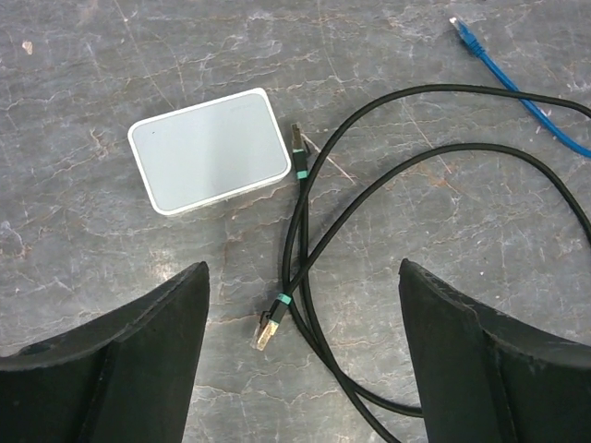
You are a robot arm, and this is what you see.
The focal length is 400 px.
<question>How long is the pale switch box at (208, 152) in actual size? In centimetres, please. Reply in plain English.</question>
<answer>Tip to tip, the pale switch box at (208, 152) measures about 10.3cm.</answer>
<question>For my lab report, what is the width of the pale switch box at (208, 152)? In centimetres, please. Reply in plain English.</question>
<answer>A gripper closing on the pale switch box at (208, 152) needs an opening of about 7.0cm.</answer>
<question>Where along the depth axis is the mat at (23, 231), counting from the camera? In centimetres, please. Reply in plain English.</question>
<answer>The range from the camera to the mat at (23, 231) is 28.0cm.</answer>
